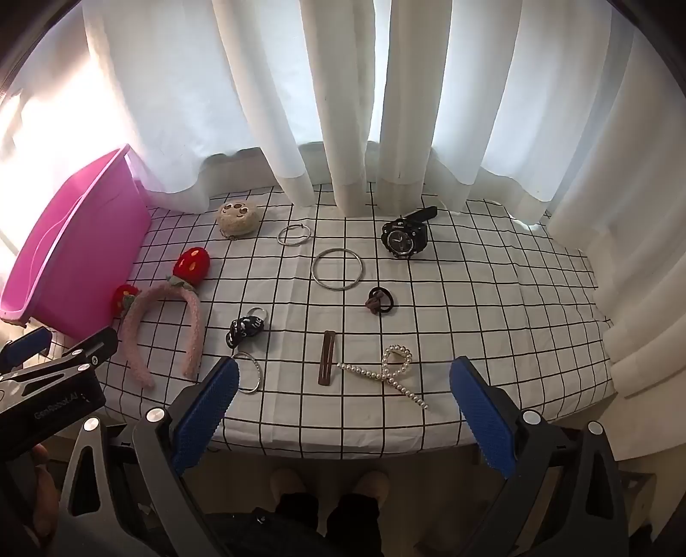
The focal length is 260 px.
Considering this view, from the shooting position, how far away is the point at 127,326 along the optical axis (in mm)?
293

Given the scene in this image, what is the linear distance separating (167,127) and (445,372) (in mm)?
541

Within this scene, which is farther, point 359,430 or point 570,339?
point 570,339

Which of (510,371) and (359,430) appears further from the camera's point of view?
(510,371)

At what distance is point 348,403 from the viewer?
0.931 ft

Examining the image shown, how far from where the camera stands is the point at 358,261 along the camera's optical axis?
38.2 centimetres

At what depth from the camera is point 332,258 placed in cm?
38.5

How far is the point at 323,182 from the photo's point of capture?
0.47 m

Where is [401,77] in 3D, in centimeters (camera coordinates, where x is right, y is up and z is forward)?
(6.6, 25.0, 22.9)

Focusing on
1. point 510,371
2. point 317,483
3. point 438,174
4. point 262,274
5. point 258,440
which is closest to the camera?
point 258,440

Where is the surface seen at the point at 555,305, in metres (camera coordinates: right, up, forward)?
(0.354, -0.023, 0.344)

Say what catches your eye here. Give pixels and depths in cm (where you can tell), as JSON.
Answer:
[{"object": "fluffy pink headband", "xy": [159, 330], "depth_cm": 32.1}, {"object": "beige plush charm", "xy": [237, 217], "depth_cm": 37.9}, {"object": "large silver bangle", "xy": [337, 269]}, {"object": "black-and-white scrunchie", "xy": [245, 329], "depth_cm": 29.6}, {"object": "silver ring", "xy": [250, 372]}, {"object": "brown snap clip", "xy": [327, 358], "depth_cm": 30.7}]

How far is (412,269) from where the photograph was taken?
37.6 centimetres

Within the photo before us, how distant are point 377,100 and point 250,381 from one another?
1.391ft

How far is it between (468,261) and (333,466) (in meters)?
0.88

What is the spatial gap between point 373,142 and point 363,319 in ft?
0.99

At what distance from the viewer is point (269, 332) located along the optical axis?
325mm

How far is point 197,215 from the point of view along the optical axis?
1.436ft
